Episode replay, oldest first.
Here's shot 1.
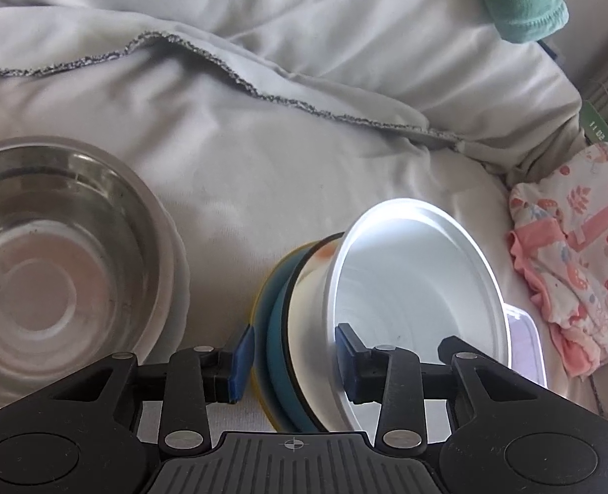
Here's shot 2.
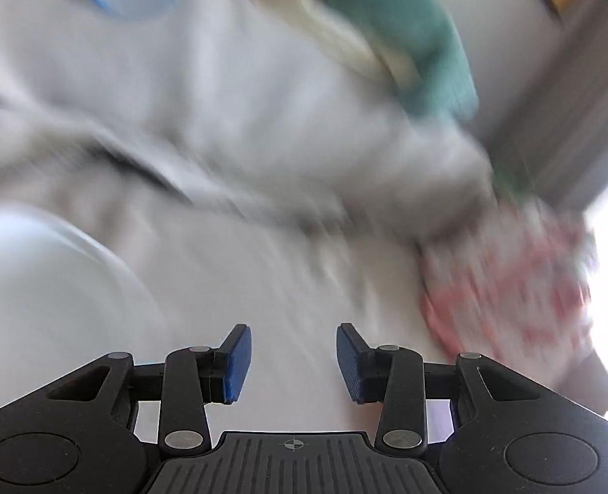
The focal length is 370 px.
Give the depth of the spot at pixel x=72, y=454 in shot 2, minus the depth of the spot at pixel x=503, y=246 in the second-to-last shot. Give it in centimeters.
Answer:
-46.8 cm.
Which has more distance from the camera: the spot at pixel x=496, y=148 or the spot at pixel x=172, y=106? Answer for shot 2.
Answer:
The spot at pixel x=496, y=148.
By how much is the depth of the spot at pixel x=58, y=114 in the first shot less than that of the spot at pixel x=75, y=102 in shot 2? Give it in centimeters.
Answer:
13.0 cm.
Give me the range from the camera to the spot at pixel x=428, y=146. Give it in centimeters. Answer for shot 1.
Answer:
56.3 cm.
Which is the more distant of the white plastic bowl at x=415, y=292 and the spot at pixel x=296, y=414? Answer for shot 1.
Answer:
The white plastic bowl at x=415, y=292.
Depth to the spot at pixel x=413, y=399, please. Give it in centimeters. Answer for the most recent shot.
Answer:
7.5 cm.
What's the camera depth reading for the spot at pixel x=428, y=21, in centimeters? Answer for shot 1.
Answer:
45.1 cm.
